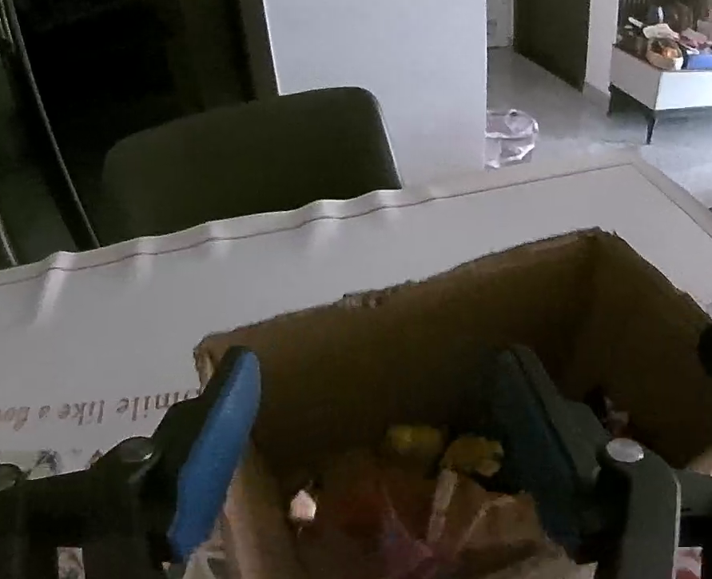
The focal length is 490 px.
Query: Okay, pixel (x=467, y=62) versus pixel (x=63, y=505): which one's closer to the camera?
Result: pixel (x=63, y=505)
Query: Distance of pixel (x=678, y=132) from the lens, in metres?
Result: 2.024
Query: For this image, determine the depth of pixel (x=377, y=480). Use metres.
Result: 0.309
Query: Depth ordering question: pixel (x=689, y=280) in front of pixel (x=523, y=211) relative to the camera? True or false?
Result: True
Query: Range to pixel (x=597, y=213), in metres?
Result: 0.506
